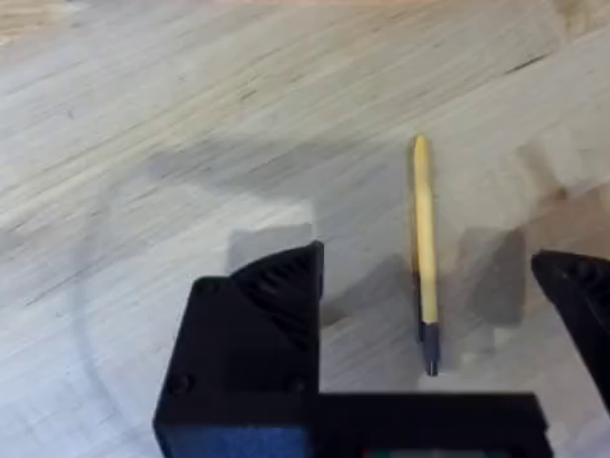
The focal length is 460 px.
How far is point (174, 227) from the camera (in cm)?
27.2
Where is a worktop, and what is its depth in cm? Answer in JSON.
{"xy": [76, 153], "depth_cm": 26.5}
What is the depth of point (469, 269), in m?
0.291
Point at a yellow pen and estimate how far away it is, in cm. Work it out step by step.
Position in the image: (425, 248)
Edges: (420, 135), (429, 374)
Span in the image = √((429 - 420)² + (374 - 135)²) = 239 px
Real span ≈ 14.6 cm
Depth = focal length · real span / span in the image = 460 · 14.6 / 239 = 28.1 cm
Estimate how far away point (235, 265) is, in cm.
27.6
